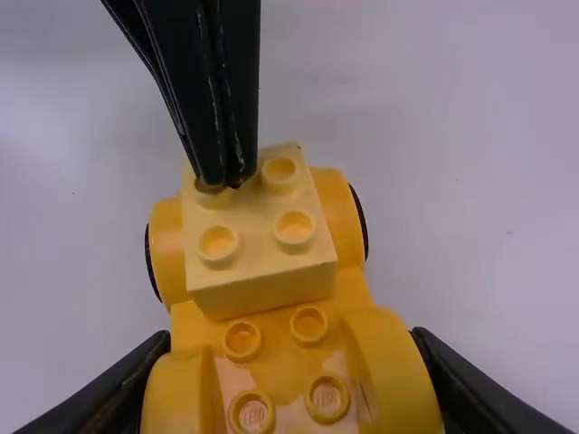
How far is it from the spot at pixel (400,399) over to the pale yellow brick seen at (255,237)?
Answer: Approx. 0.044 m.
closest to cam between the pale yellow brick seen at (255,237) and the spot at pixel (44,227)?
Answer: The pale yellow brick seen at (255,237).
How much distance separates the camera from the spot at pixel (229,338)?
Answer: Approx. 0.085 m.
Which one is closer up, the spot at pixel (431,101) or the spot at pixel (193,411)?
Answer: The spot at pixel (193,411).
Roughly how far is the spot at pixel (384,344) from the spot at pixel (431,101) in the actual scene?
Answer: Approx. 0.128 m.
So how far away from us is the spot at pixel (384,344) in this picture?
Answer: Approx. 0.075 m.
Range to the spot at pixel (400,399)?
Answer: Approx. 0.069 m.
